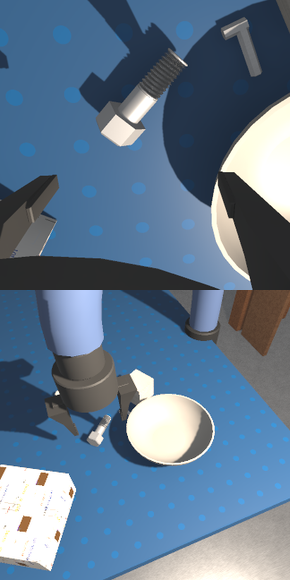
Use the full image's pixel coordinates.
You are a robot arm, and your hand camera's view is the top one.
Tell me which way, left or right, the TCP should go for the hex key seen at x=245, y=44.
right
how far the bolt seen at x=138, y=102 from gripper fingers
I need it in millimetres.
49 millimetres
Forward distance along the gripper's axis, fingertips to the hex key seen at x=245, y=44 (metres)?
0.054 metres
